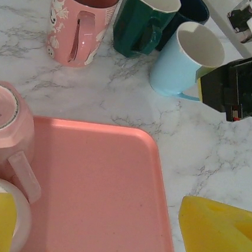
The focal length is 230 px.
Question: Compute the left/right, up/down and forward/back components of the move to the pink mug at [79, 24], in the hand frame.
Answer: left by 27 millimeters, then up by 51 millimeters, then forward by 256 millimeters

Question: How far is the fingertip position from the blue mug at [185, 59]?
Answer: 305 millimeters

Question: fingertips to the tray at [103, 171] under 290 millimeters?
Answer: yes

